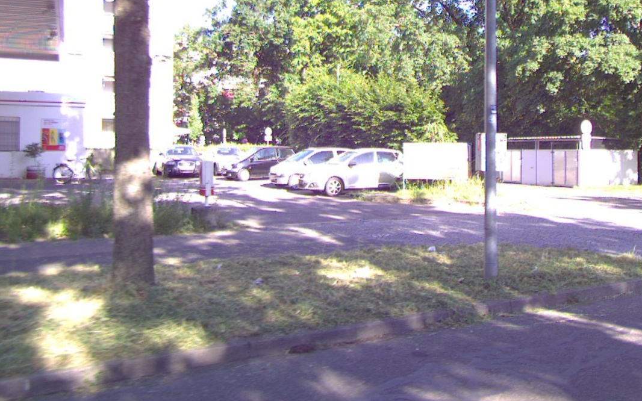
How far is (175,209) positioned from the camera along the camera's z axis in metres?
11.3

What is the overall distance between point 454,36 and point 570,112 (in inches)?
320

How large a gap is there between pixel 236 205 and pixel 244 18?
49.5m

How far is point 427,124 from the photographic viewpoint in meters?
18.7

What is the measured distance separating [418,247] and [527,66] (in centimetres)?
2132

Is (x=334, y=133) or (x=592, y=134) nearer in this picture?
(x=334, y=133)

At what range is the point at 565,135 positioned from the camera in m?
26.3

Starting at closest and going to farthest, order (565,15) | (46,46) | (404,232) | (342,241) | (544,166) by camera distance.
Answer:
(342,241), (404,232), (46,46), (565,15), (544,166)

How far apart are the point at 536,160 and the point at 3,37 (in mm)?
22863

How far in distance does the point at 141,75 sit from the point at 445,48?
32.9m

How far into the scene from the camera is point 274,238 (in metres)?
9.66

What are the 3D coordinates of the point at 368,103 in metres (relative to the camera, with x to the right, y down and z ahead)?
(1.71, -3.33, 20.94)

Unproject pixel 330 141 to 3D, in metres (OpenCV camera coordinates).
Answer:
(0.41, -2.36, 24.44)

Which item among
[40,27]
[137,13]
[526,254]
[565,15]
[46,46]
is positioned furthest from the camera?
[565,15]

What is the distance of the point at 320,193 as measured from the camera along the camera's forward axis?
17.6 meters

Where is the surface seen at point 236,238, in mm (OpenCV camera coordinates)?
(-1352, 573, 9664)

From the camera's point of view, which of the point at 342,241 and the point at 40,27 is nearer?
the point at 342,241

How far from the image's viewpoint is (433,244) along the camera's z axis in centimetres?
897

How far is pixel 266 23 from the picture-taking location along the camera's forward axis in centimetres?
5962

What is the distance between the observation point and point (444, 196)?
54.6ft

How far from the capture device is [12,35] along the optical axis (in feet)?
66.9

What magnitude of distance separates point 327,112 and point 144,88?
18.2m

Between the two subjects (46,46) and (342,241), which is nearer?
(342,241)
